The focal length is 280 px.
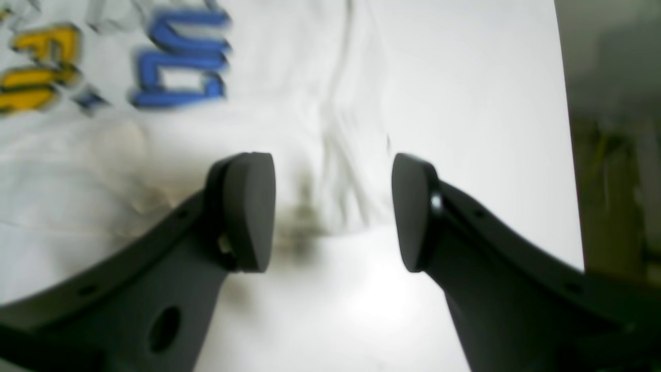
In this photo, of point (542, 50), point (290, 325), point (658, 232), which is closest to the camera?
point (290, 325)

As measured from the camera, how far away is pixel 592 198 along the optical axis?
3.908 feet

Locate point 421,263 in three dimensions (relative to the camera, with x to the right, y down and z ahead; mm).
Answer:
(28, 24, 88)

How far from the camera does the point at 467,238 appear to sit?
0.071 metres

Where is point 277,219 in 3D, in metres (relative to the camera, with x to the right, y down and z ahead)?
(-0.041, 0.025, 0.213)

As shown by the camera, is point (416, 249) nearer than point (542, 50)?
Yes

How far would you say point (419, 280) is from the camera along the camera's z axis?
0.217 m

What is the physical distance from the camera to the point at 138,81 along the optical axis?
0.225m

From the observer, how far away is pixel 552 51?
10.86 inches

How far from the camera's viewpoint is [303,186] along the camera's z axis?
0.220 meters

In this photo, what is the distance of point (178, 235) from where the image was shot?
0.070 m

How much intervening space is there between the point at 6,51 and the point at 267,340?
0.300 m

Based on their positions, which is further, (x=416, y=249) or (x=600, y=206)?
(x=600, y=206)

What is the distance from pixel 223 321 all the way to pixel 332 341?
7.7 centimetres

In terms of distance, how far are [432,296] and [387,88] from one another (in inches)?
6.86

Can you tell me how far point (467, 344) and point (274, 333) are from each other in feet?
0.515

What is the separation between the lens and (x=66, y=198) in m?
0.202

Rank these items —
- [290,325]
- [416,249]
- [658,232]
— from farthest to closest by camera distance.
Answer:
[658,232]
[290,325]
[416,249]

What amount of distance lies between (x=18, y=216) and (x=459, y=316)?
28.3 cm

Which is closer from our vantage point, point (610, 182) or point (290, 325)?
point (290, 325)

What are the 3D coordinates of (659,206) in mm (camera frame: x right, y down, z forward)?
(1365, 85, 1152)

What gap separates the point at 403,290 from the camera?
0.213m

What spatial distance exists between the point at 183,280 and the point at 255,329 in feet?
0.484
